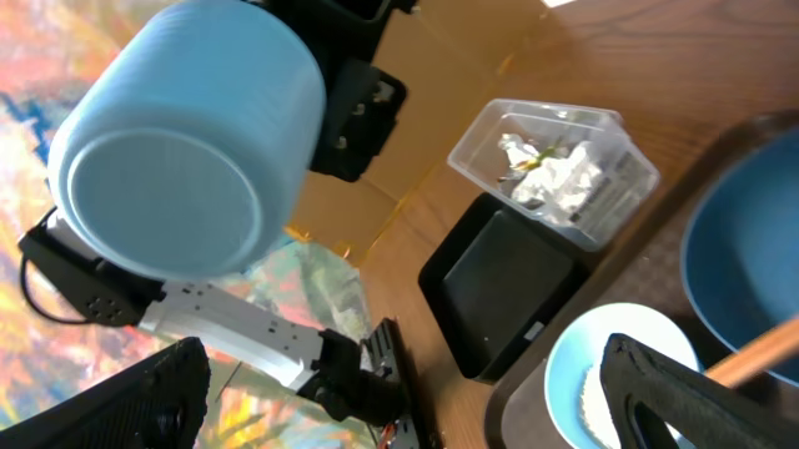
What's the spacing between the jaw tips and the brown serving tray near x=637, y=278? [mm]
366mm

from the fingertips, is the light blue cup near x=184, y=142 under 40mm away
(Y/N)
N

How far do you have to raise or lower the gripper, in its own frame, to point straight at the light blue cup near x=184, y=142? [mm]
49mm up

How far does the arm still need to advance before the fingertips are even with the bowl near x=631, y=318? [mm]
190mm

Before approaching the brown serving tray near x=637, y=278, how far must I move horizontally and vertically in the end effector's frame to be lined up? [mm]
226mm to the right; 135mm down

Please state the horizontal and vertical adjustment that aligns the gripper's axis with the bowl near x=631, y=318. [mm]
186mm to the right; 132mm down

